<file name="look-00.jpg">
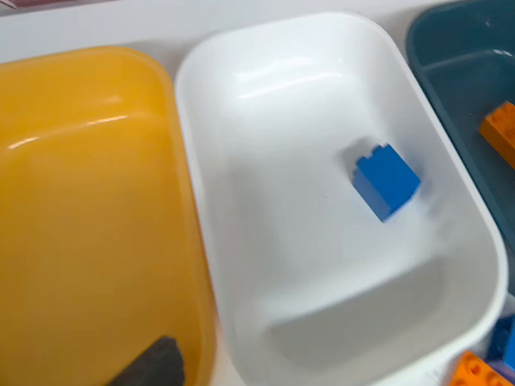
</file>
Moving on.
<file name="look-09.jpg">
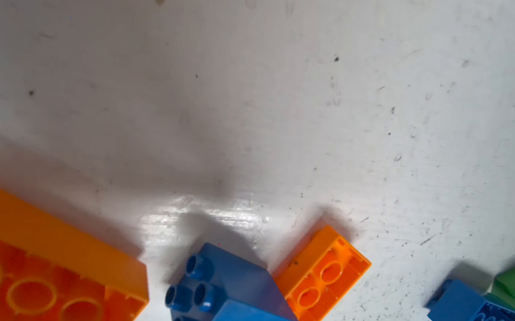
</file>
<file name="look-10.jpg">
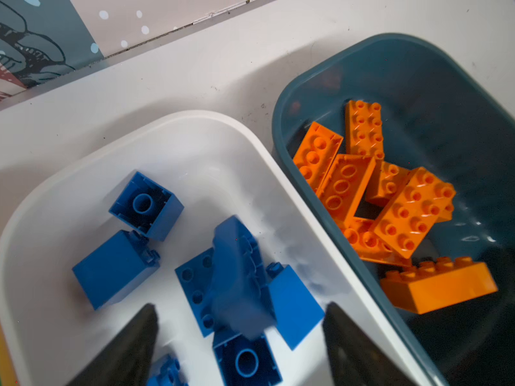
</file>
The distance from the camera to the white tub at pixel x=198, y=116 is 141 mm.
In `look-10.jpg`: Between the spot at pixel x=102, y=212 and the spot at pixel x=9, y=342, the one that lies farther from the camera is the spot at pixel x=102, y=212.
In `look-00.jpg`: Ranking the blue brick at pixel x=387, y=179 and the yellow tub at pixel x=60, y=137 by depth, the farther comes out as the yellow tub.
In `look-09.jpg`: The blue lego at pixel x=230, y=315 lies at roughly 96 mm from the camera.
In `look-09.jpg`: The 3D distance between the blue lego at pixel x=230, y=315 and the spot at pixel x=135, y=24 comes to 95 mm.
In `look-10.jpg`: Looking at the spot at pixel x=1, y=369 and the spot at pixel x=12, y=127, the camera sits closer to the spot at pixel x=1, y=369.
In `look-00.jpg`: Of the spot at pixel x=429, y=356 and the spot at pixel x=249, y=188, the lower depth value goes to the spot at pixel x=429, y=356.
